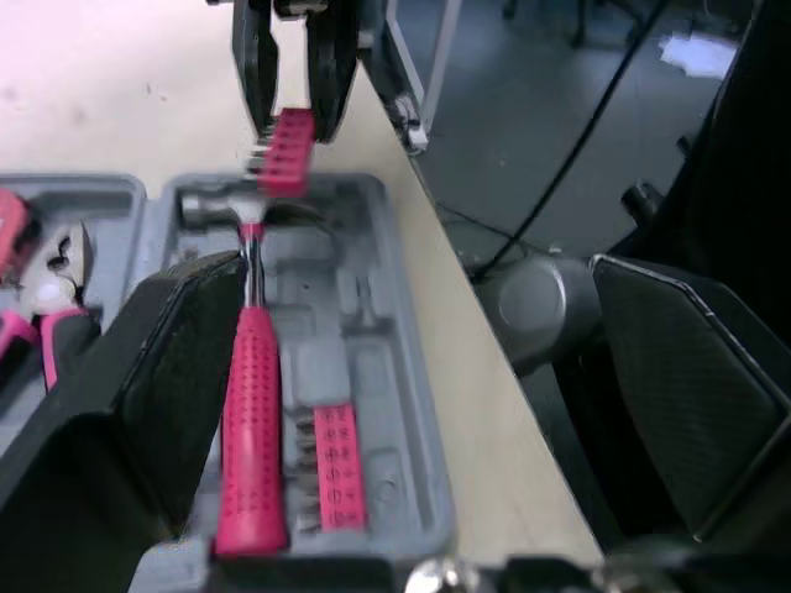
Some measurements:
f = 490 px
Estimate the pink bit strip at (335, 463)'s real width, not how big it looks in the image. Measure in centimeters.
1.6 cm

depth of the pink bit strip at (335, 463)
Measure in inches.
7.1 in

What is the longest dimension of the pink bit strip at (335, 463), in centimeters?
4.5 cm

